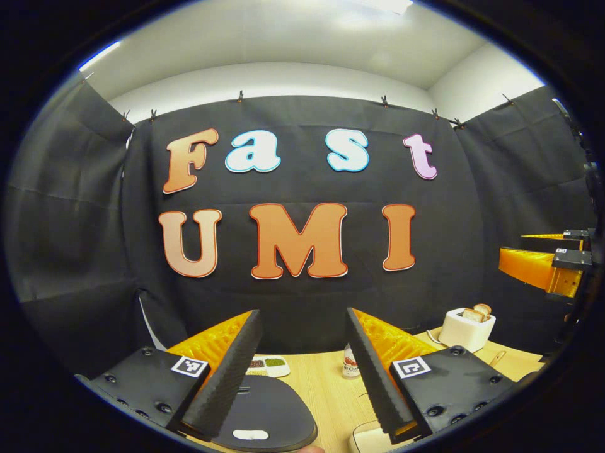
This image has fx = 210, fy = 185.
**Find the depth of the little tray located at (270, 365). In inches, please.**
22.0 inches

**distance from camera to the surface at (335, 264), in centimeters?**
71.1 centimeters

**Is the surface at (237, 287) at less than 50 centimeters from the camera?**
Nope

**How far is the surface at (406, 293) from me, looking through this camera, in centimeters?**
70.5 centimeters

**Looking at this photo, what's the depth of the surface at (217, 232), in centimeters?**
73.2 centimeters

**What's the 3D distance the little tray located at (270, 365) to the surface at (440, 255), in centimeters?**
84.9 centimeters

